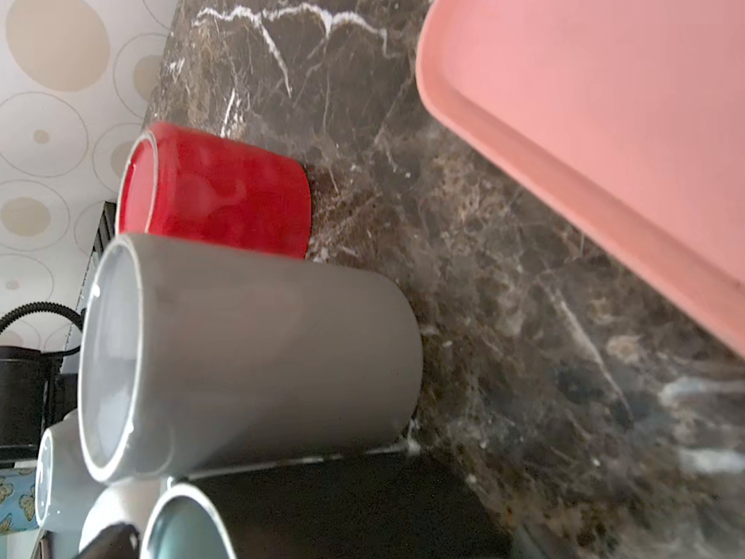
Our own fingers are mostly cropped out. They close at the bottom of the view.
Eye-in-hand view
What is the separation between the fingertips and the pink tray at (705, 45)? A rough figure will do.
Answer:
15 centimeters
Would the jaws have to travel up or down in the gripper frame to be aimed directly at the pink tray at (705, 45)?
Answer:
up
